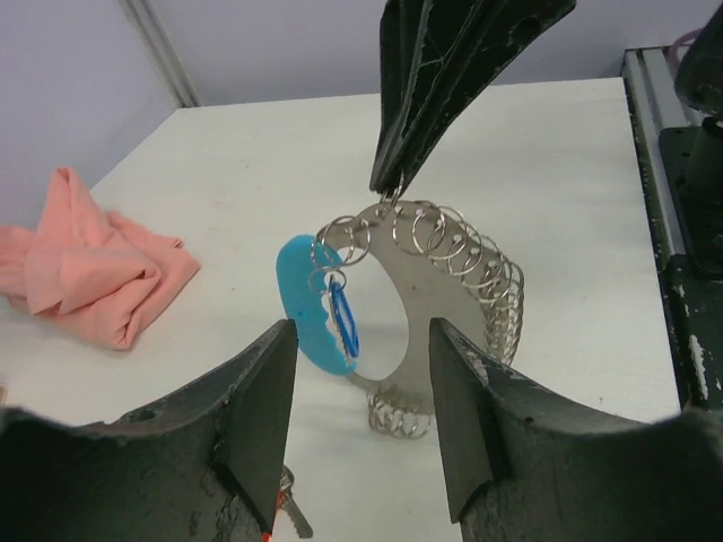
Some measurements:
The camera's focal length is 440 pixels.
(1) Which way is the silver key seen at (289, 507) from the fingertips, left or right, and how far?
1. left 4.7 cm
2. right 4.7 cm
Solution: 1. left 4.7 cm
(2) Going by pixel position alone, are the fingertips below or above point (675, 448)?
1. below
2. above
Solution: 2. above
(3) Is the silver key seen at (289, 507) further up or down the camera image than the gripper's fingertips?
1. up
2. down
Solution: 2. down
